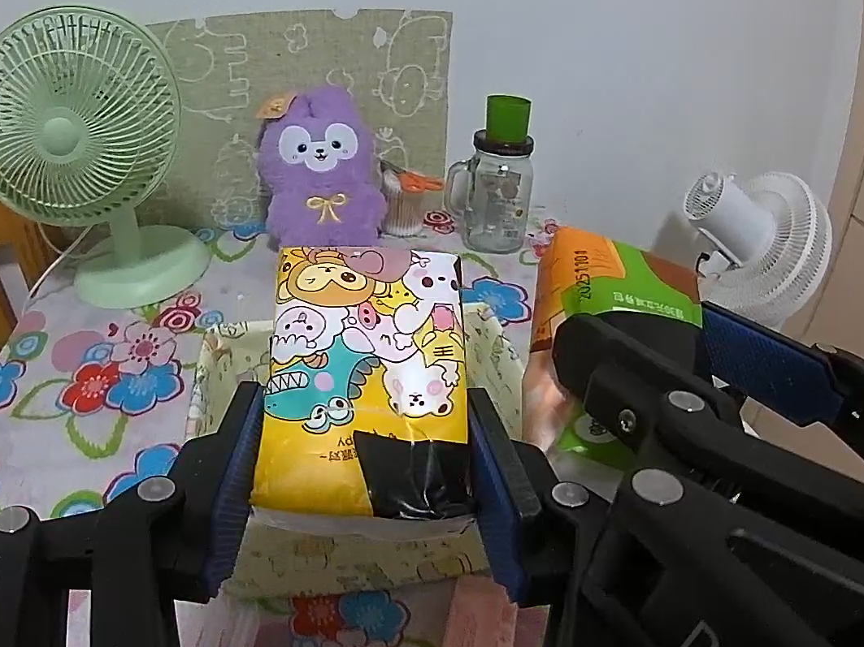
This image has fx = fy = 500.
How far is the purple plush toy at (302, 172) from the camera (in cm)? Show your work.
Actual size ≈ 12.8 cm
Endpoints: (263, 178), (372, 162)
Size in pixels = √((372 - 263)² + (178 - 162)²) = 110 px
Distance from the camera = focal length × actual size / size in pixels = 500 × 12.8 / 110 = 58.2 cm
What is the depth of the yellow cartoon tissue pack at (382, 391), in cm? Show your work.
Actual size ≈ 4.4 cm
Endpoints: (267, 382), (465, 398)
Size in pixels = √((465 - 267)² + (398 - 382)²) = 199 px
Distance from the camera = focal length × actual size / size in pixels = 500 × 4.4 / 199 = 11.1 cm
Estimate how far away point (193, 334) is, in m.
0.47
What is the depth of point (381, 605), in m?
0.24
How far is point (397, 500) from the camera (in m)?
0.09
